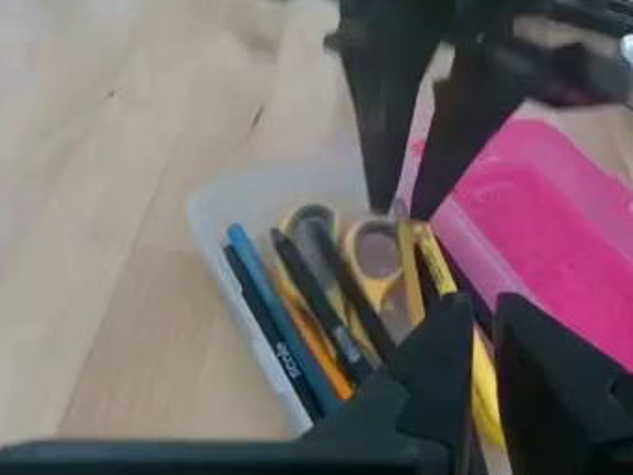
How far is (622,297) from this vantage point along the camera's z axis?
1.147 feet

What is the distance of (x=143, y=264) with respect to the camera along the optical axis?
12.37 inches

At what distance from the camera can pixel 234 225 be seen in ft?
1.060

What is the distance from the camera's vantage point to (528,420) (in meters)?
0.080

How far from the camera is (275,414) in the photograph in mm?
269

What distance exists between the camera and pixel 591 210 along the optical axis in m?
0.391

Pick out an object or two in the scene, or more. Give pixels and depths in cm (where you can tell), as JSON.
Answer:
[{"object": "yellow-handled scissors", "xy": [361, 247], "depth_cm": 33.2}, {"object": "box", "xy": [401, 214]}]

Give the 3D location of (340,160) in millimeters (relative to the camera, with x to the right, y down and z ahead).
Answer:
(15, -44, 350)

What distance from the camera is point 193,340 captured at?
28.9 centimetres

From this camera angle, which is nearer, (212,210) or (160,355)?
(160,355)

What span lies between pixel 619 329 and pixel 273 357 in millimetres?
201

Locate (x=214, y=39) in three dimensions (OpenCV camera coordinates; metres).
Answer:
(-0.074, -0.147, 0.464)

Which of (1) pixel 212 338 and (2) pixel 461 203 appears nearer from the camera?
(1) pixel 212 338

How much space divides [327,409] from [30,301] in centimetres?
14.0

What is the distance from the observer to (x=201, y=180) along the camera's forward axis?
360 millimetres

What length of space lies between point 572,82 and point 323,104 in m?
0.210

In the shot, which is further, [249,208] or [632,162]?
[632,162]

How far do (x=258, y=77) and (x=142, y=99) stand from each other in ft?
0.274
